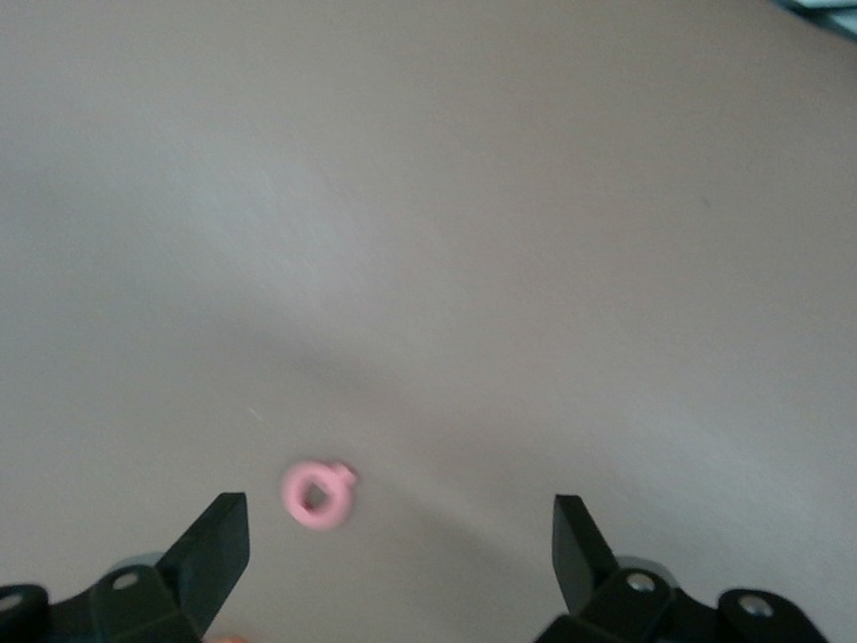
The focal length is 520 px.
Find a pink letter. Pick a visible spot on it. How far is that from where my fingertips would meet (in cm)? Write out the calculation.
Where the fingertips would meet: at (400, 523), depth ≈ 16.4 cm
Pink letter: at (320, 493), depth ≈ 28.2 cm
Forward = object depth − fingertip depth = 28.2 − 16.4 = 11.8 cm
Right of the fingertips ≈ -5.1 cm
Down from the fingertips ≈ 2.8 cm
Total distance = √(forward² + right² + down²) = √(11.8² + (-5.1)² + 2.8²) = 13.2 cm
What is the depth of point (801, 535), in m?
0.28
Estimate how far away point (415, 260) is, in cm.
28.8
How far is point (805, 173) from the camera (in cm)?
28.6
